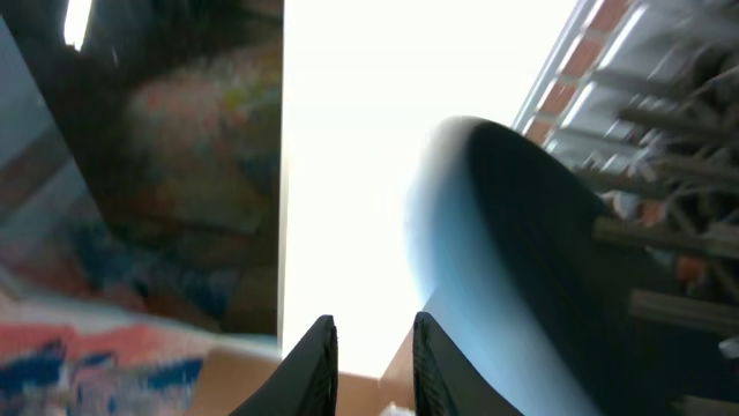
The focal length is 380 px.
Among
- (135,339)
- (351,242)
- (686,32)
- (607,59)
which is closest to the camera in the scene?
(686,32)

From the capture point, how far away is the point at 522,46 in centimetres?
47.7

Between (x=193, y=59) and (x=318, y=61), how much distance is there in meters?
1.45

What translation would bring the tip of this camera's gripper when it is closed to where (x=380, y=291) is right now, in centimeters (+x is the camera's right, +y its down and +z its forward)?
(3.6, 17.5, 82.6)

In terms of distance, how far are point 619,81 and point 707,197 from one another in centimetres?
12.4

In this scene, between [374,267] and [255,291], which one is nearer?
[374,267]

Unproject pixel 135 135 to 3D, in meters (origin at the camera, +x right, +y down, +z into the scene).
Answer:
(-1.102, -0.337, 1.779)

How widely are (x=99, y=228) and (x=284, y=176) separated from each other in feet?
4.10

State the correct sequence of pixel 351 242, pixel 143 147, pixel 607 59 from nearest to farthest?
pixel 607 59
pixel 351 242
pixel 143 147

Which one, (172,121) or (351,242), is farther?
(172,121)

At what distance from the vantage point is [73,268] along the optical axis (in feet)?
4.54

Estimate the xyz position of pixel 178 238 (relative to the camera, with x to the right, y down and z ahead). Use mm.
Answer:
(-775, 134, 1542)

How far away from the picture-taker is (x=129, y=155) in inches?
69.58

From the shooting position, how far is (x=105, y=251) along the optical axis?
4.768 ft

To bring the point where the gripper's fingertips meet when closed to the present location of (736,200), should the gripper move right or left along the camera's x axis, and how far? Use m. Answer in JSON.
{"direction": "right", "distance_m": 0.224}

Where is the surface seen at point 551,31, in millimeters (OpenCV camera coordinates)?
(230, -216, 460)

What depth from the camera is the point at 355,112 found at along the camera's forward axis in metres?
0.57

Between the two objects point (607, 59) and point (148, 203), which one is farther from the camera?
point (148, 203)

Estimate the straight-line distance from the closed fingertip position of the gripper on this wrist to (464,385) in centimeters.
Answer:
3.9

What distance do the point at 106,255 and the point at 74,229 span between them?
203 mm

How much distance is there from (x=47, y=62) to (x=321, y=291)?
1.47 metres

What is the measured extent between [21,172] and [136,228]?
59.6 centimetres

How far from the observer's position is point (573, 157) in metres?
0.37

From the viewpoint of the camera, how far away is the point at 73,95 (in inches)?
60.73

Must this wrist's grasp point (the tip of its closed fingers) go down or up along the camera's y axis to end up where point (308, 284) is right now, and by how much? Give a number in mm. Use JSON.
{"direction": "down", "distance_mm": 162}

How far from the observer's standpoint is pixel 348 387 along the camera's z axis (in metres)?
1.29

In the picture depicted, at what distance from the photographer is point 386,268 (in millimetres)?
850
